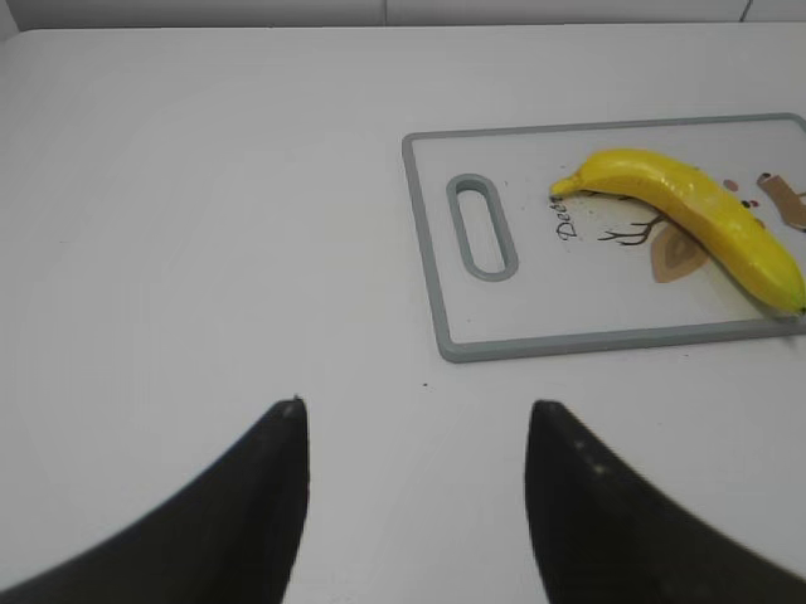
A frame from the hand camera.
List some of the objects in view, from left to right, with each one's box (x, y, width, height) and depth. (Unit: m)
white cutting board: [404, 115, 402, 246]; 0.424 m
yellow banana: [550, 148, 256, 165]; 0.434 m

